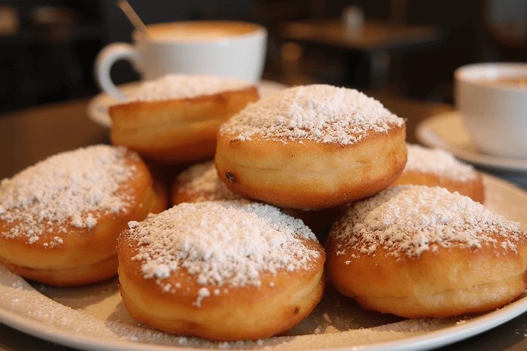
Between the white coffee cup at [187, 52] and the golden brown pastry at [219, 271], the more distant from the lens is the white coffee cup.
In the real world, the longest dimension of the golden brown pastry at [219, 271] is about 0.085 m.
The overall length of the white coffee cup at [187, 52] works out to 0.119 m.
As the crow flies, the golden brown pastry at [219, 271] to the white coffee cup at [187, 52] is 0.249 m.
